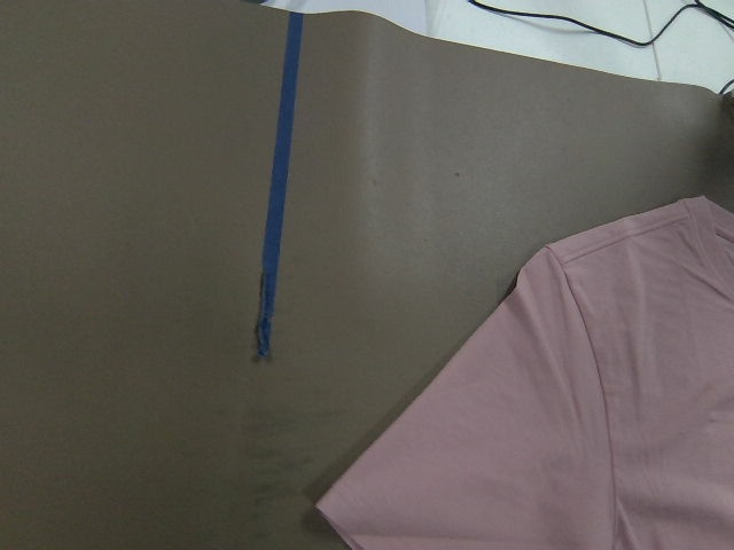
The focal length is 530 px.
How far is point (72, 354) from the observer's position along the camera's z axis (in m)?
0.281

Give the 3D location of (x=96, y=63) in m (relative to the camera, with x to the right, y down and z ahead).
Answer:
(-0.173, -0.137, 0.340)

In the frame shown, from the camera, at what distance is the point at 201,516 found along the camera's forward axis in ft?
0.881

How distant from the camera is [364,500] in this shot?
0.933ft

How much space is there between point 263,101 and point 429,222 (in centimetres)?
13.8

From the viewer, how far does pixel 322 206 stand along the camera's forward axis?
0.340 metres

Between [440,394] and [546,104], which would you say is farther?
[546,104]

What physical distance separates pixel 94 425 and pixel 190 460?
0.052 m

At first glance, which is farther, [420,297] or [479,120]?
[479,120]

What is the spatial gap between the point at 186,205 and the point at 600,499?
302mm

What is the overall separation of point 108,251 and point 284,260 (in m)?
0.099

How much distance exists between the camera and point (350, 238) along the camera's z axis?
0.337 metres

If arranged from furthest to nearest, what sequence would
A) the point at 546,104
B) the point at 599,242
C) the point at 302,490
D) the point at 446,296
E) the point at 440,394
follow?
1. the point at 546,104
2. the point at 599,242
3. the point at 446,296
4. the point at 440,394
5. the point at 302,490

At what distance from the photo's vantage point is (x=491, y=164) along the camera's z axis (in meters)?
0.379

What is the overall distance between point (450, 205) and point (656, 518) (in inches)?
9.05

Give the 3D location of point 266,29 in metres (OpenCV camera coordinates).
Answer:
(-0.071, -0.176, 0.377)

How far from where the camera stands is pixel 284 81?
365 mm

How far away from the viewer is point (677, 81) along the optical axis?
60.4 cm

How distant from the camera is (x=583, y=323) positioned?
35.2cm

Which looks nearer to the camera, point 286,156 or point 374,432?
point 374,432

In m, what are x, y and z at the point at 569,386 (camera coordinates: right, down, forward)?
(0.127, 0.068, 0.335)

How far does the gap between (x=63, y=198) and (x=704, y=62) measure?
68.8 centimetres

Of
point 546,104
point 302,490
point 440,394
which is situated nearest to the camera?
point 302,490
